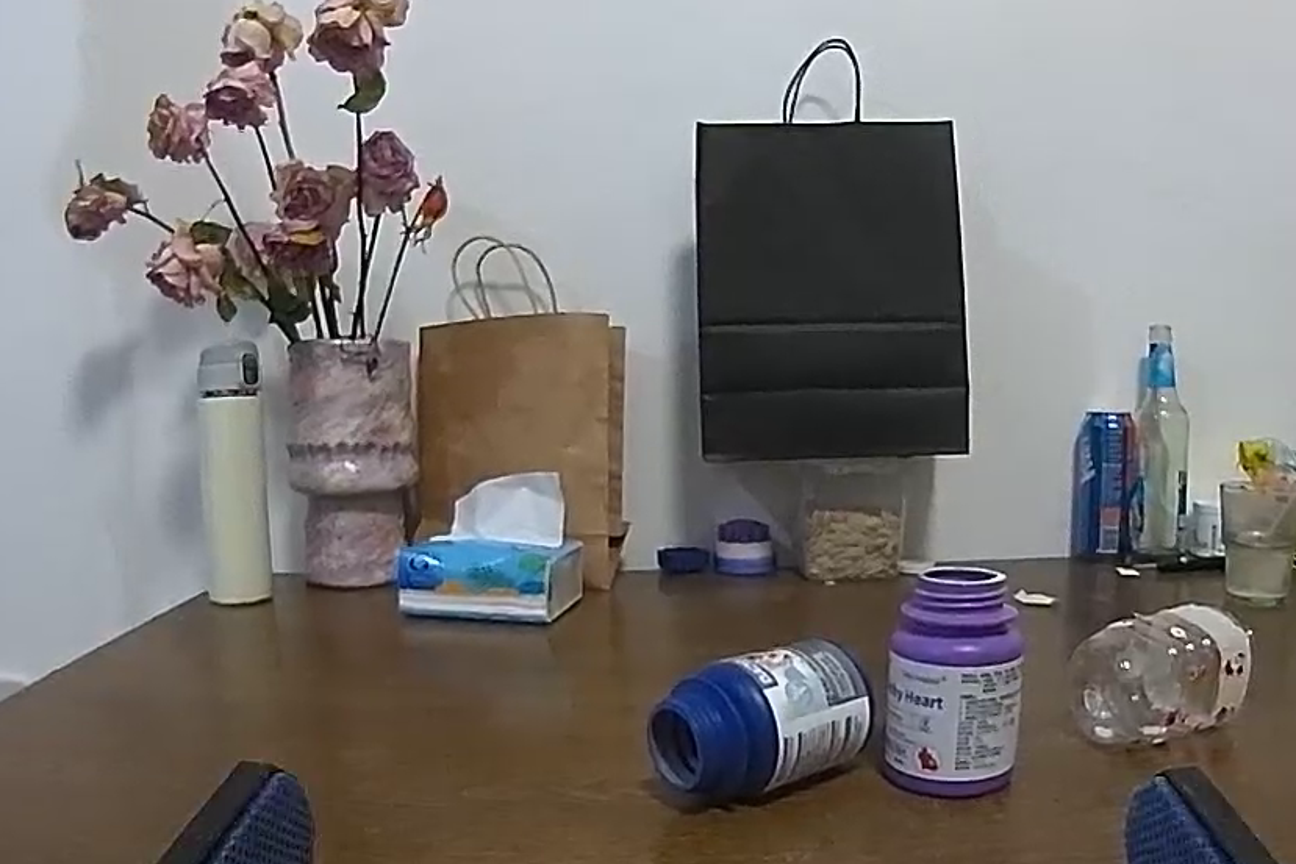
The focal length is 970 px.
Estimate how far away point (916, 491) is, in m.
1.014
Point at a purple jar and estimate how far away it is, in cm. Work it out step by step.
Location: (960, 650)
Endpoints: (945, 796), (963, 565)
Apparent size = sqrt((963 - 945)^2 + (796 - 565)^2) = 232 px
Actual size: about 10.5 cm
Distance from the camera = focal length * actual size / apparent size = 970 * 10.5 / 232 = 43.9 cm
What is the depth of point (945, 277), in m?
0.860
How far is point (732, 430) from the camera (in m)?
0.876
